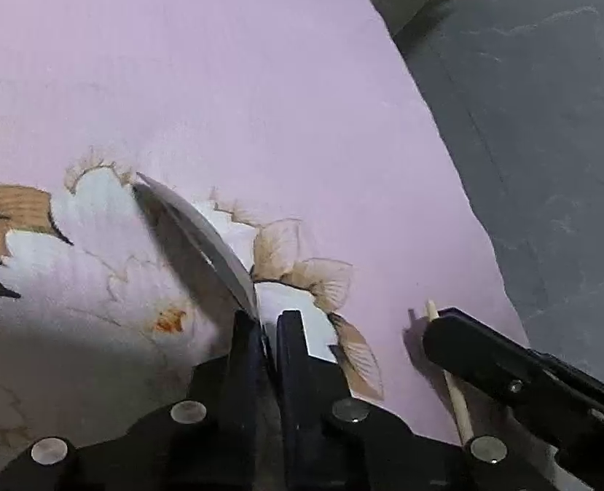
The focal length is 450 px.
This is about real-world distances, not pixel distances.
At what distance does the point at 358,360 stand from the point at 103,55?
0.139 m

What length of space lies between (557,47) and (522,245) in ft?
1.029

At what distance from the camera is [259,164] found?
0.162m

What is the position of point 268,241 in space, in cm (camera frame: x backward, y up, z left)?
(-15.0, 0.1, 1.1)

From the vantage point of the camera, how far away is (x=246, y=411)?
0.276 ft

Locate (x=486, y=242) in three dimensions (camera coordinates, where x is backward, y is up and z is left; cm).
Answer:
(-23.9, 0.0, -10.4)

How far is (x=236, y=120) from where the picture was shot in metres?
0.163

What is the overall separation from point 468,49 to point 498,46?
2.49 inches

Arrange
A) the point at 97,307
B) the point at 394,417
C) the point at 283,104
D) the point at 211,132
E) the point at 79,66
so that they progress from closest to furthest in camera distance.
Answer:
the point at 394,417 < the point at 97,307 < the point at 79,66 < the point at 211,132 < the point at 283,104

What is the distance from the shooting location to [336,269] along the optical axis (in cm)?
16.3

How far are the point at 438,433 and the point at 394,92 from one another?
0.187 meters

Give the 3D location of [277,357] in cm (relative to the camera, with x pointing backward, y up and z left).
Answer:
(-11.2, -2.8, 0.6)

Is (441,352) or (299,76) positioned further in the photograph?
(299,76)

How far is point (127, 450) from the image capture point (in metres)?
0.070

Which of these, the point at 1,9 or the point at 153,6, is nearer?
the point at 1,9

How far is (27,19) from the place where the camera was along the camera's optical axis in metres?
0.122

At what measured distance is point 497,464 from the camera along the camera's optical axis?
6.7 centimetres

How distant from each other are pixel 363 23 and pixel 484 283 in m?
0.181

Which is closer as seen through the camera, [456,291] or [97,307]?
[97,307]

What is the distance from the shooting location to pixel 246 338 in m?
0.111

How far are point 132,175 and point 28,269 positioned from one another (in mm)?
45

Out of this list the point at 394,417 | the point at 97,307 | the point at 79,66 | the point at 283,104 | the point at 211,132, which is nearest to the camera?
the point at 394,417

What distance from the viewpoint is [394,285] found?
17.7 cm
